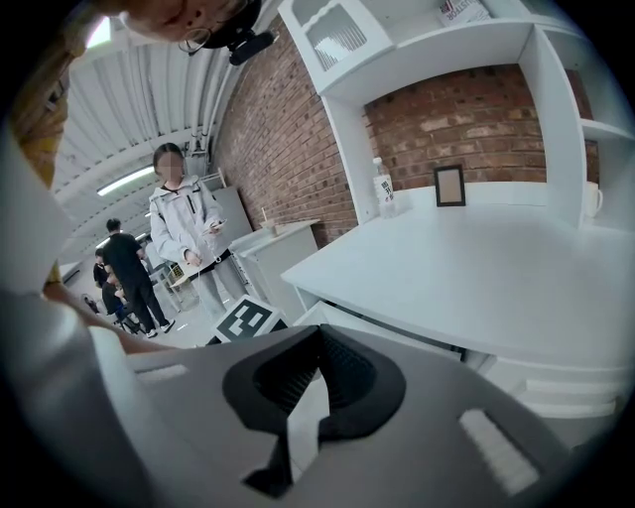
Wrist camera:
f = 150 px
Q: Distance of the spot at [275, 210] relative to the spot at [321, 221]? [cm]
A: 68.3 cm
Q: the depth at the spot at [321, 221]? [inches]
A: 44.3 in
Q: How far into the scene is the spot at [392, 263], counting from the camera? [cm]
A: 24.9 cm
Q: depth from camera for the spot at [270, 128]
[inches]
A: 39.3 in
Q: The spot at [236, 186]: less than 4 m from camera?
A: yep
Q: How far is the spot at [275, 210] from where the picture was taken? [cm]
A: 154.4 cm
